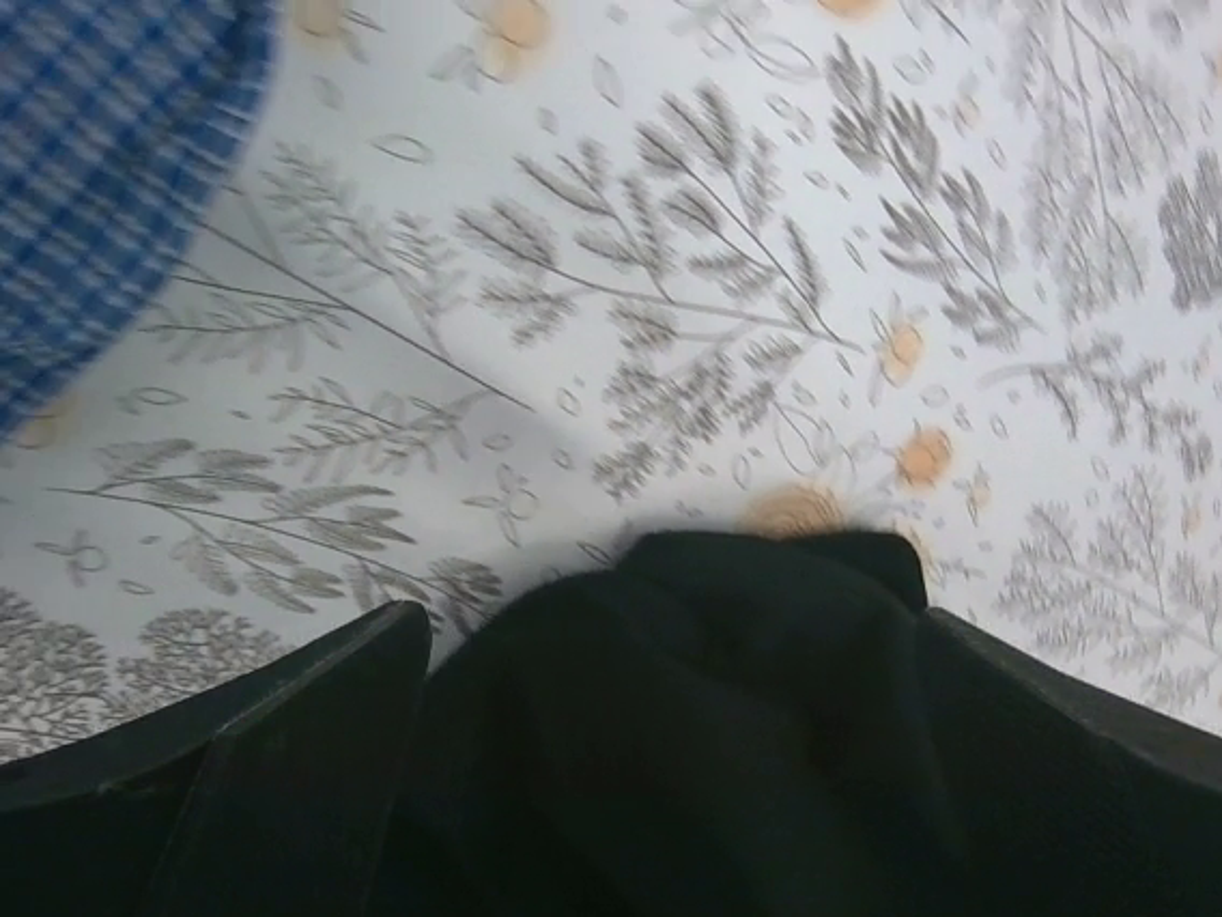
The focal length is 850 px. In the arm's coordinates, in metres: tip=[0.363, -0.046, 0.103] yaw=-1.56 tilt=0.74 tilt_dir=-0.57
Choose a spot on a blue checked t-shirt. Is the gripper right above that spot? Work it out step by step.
Blue checked t-shirt: at (132, 97)
Spot straight below the gripper: (526, 513)
Error right in the picture ≈ -0.074 m
Error up in the picture ≈ 0.088 m
Picture right, in the arm's axes = (cos(yaw), sin(yaw)) = (cos(-1.56), sin(-1.56)) = (0.011, -1.000)
Picture up, in the arm's axes = (-sin(yaw), cos(yaw)) = (1.000, 0.011)
Move = error right × picture right + error up × picture up = -0.074 × (0.011, -1.000) + 0.088 × (1.000, 0.011) = (0.087, 0.075) m
Target = tip + move = (0.363, -0.046) + (0.087, 0.075) = (0.450, 0.029) m
Length of the move = √(0.087² + 0.075²) = 0.115 m
Lined up (within 0.02 m)? 0.115 ≥ 0.02, so no
